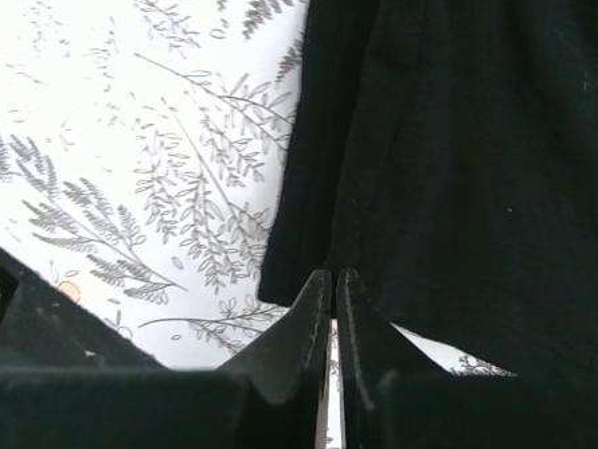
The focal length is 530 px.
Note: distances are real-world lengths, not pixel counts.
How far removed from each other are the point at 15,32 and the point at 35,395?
0.676 ft

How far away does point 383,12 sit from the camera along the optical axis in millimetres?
164

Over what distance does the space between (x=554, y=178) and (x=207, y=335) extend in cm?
14.5

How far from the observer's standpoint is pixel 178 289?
8.55 inches

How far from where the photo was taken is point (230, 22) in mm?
180

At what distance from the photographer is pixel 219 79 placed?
186 mm

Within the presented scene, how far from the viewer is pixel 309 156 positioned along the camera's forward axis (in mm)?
183

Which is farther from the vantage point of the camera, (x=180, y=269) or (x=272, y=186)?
(x=180, y=269)

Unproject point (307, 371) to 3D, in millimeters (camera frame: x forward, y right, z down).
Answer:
(79, 1, 22)

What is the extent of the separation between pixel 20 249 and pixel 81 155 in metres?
0.054

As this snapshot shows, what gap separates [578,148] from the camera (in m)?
0.160

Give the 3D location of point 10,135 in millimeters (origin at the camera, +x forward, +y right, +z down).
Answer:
(216, -114, -35)

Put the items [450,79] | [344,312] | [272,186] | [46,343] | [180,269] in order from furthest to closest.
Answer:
1. [46,343]
2. [180,269]
3. [272,186]
4. [450,79]
5. [344,312]

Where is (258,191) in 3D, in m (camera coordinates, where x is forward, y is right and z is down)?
(0.195, -0.014, -0.012)

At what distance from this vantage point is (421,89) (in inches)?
6.61

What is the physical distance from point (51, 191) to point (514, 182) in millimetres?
177

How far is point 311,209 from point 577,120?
0.301 feet

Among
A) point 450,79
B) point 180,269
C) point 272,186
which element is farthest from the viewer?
point 180,269

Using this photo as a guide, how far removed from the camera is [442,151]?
0.171m

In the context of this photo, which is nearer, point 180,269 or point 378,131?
point 378,131

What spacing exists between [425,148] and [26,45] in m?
0.152

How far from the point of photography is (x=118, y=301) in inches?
8.93

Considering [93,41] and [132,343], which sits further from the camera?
[132,343]
